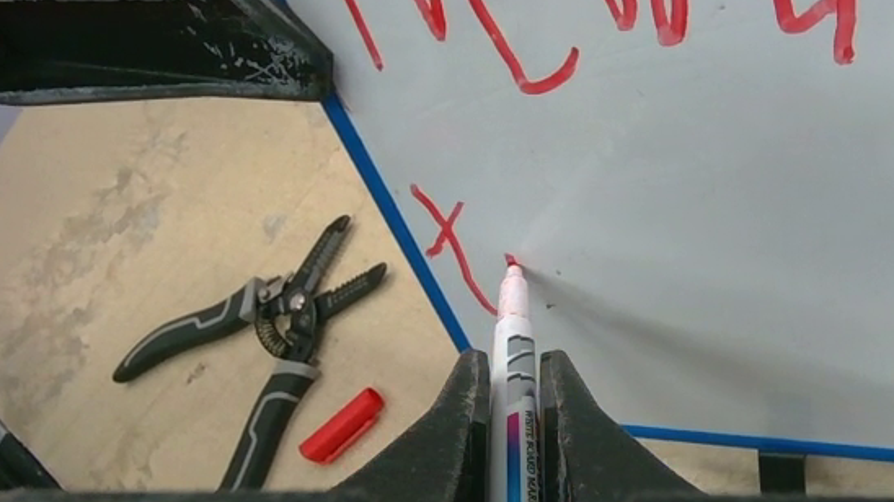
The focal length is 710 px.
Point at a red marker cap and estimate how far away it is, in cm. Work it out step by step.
Pixel: (327, 444)
Edge pixels: (309, 459), (380, 397)
Size in pixels = √((380 - 309)² + (459 - 397)²) = 94 px
Actual size ≈ 4.1 cm
Depth = focal length · actual size / size in pixels = 710 · 4.1 / 94 = 31.0 cm
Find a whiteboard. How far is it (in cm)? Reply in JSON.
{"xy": [826, 155], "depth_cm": 14.6}
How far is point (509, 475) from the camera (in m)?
0.114
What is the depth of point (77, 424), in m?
0.399
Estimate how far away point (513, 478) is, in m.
0.113
